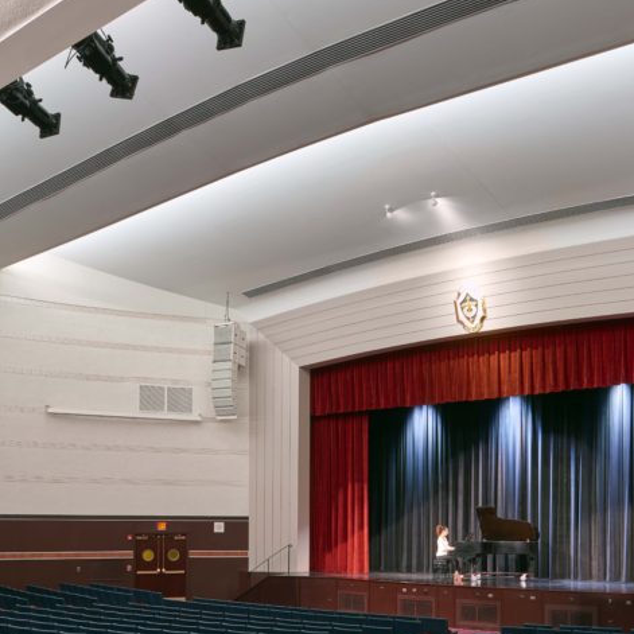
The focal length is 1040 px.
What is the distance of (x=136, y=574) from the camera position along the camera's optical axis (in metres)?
19.1

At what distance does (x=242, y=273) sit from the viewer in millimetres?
19096

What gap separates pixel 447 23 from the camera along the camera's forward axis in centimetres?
1020

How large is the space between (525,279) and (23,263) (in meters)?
9.04

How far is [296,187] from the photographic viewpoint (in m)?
15.6

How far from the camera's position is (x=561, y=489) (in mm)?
18337

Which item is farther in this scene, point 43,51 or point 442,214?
point 442,214

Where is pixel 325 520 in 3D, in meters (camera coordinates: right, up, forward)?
(0.16, -4.04, 20.51)

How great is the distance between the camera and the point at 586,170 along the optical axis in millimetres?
13894

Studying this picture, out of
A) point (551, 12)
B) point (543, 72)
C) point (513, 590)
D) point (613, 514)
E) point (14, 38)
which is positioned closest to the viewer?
point (14, 38)

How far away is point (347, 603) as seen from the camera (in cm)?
1711

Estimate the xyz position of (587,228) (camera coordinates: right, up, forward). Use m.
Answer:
(4.02, 1.32, 15.41)

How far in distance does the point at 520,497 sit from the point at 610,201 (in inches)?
254

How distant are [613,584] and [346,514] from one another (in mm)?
5871

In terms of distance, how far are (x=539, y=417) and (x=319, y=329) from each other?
4.32 metres

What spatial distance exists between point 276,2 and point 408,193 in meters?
5.50

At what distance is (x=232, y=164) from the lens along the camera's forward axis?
44.6 ft

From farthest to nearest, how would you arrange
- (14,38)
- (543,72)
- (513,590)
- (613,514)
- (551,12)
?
(613,514) > (513,590) > (543,72) > (551,12) > (14,38)

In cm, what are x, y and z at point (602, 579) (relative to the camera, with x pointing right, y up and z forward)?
(480, -442, 1734)

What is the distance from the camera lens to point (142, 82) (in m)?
11.9

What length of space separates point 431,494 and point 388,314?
14.3 ft

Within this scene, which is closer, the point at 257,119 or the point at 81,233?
the point at 257,119

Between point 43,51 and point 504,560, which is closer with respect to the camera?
point 43,51
